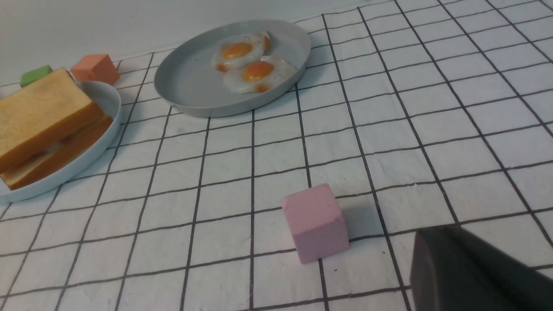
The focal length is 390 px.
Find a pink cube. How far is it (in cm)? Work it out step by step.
Location: (315, 220)
Endpoints: (305, 189), (327, 256)
Apparent span = sqrt((327 - 305)**2 + (256 - 189)**2) = 71 px
Actual span ~ 4.7 cm
Depth = focal length * actual span / apparent span = 390 * 4.7 / 71 = 25.8 cm
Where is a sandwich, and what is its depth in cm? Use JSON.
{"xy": [43, 117], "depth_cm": 39.4}
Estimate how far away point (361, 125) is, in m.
0.357
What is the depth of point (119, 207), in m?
0.345
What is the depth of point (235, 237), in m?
0.297
